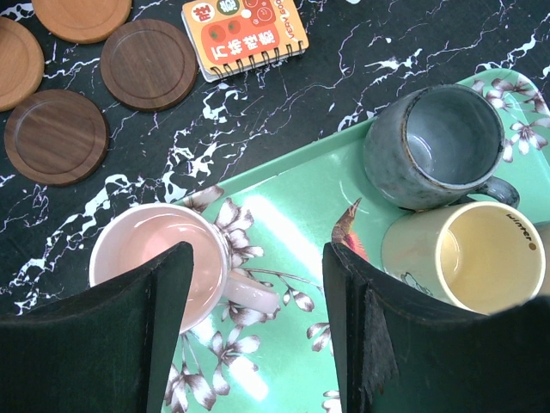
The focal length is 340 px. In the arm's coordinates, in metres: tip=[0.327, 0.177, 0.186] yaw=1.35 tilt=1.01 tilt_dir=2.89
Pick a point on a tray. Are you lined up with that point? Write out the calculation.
Tray: pixel (247, 360)
Spot straight below the gripper: (252, 251)
Offset right in the image ≈ -0.005 m
Offset up in the image ≈ -0.097 m
Image right, in the arm's axes = (cos(yaw), sin(yaw)) = (cos(1.35), sin(1.35)) = (0.219, 0.976)
Image up, in the arm's axes = (-sin(yaw), cos(yaw)) = (-0.976, 0.219)
Move = offset right * image right + offset up * image up = -0.005 * (0.219, 0.976) + (-0.097) * (-0.976, 0.219) = (0.094, -0.026) m
Target = tip + move = (0.327, 0.177) + (0.094, -0.026) = (0.421, 0.151) m
Distance to move = sqrt(0.094^2 + (-0.026)^2) = 0.098 m
Lined up (within 0.02 m)? 0.098 >= 0.02, so no
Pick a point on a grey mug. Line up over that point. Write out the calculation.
Grey mug: pixel (434, 146)
Spot straight below the gripper: (252, 251)
Offset right in the image ≈ 0.170 m
Offset up in the image ≈ 0.097 m
Image right, in the arm's axes = (cos(yaw), sin(yaw)) = (cos(1.35), sin(1.35)) = (0.219, 0.976)
Image up, in the arm's axes = (-sin(yaw), cos(yaw)) = (-0.976, 0.219)
Move = offset right * image right + offset up * image up = 0.170 * (0.219, 0.976) + 0.097 * (-0.976, 0.219) = (-0.057, 0.187) m
Target = tip + move = (0.327, 0.177) + (-0.057, 0.187) = (0.270, 0.364) m
Distance to move = sqrt((-0.057)^2 + 0.187^2) = 0.195 m
Lined up before moving (within 0.02 m)? 0.195 >= 0.02, so no
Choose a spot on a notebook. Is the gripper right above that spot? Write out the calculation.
Notebook: pixel (237, 36)
Spot straight below the gripper: (252, 251)
Offset right in the image ≈ -0.015 m
Offset up in the image ≈ 0.202 m
Image right, in the arm's axes = (cos(yaw), sin(yaw)) = (cos(1.35), sin(1.35)) = (0.219, 0.976)
Image up, in the arm's axes = (-sin(yaw), cos(yaw)) = (-0.976, 0.219)
Move = offset right * image right + offset up * image up = -0.015 * (0.219, 0.976) + 0.202 * (-0.976, 0.219) = (-0.200, 0.030) m
Target = tip + move = (0.327, 0.177) + (-0.200, 0.030) = (0.127, 0.207) m
Distance to move = sqrt((-0.200)^2 + 0.030^2) = 0.202 m
Lined up (within 0.02 m)? 0.202 >= 0.02, so no
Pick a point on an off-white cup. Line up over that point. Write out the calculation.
Off-white cup: pixel (474, 254)
Spot straight below the gripper: (252, 251)
Offset right in the image ≈ 0.197 m
Offset up in the image ≈ -0.004 m
Image right, in the arm's axes = (cos(yaw), sin(yaw)) = (cos(1.35), sin(1.35)) = (0.219, 0.976)
Image up, in the arm's axes = (-sin(yaw), cos(yaw)) = (-0.976, 0.219)
Move = offset right * image right + offset up * image up = 0.197 * (0.219, 0.976) + (-0.004) * (-0.976, 0.219) = (0.047, 0.191) m
Target = tip + move = (0.327, 0.177) + (0.047, 0.191) = (0.374, 0.368) m
Distance to move = sqrt(0.047^2 + 0.191^2) = 0.197 m
Lined up before moving (within 0.02 m)? 0.197 >= 0.02, so no
